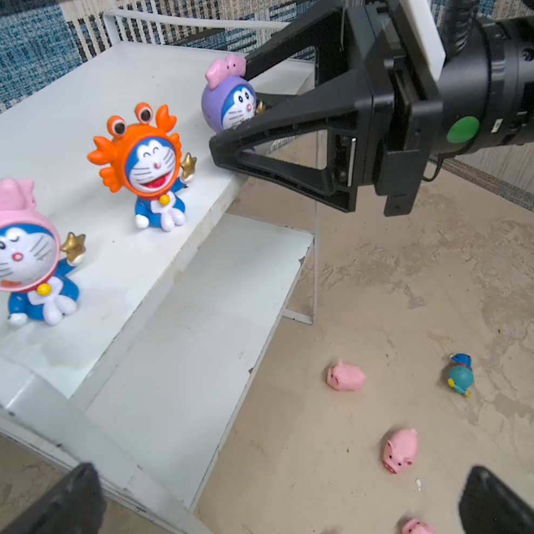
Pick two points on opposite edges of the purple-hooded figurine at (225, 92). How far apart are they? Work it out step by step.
Actual size ≈ 2.6 cm
Opposite edges: (201, 100), (250, 85)
Size in the image = √((250 − 201)² + (100 − 85)²) = 51 px
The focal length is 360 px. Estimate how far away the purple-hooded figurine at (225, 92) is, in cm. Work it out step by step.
Distance = focal length × actual size ÷ size in the image = 360 × 2.6 ÷ 51 = 18.4 cm
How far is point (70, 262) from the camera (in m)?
0.146
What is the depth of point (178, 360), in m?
0.327
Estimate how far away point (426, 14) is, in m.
0.146
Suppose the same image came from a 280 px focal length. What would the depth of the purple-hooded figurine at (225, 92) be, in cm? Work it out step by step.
Distance = focal length × actual size ÷ size in the image = 280 × 2.6 ÷ 51 = 14.3 cm
